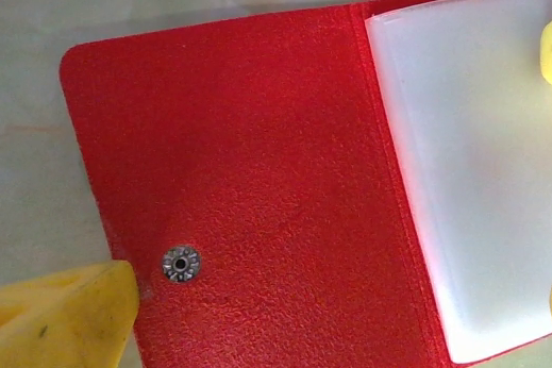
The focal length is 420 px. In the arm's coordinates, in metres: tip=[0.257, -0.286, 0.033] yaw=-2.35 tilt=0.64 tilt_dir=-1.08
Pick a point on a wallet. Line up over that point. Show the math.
Wallet: at (252, 180)
Where the gripper would land: (328, 244)
Gap right in the picture: about -0.021 m
Gap up in the picture: about 0.017 m
Picture right, in the arm's axes = (cos(yaw), sin(yaw)) = (cos(-2.35), sin(-2.35)) = (-0.703, -0.711)
Picture up, in the arm's axes = (-sin(yaw), cos(yaw)) = (0.711, -0.703)
Move = gap right * picture right + gap up * picture up = -0.021 * (-0.703, -0.711) + 0.017 * (0.711, -0.703) = (0.027, 0.003) m
Goal = tip + move = (0.257, -0.286) + (0.027, 0.003) = (0.284, -0.283) m
Length of the move = sqrt(0.027^2 + 0.003^2) = 0.027 m
Already lined up (within 0.02 m)? 0.027 >= 0.02, so no
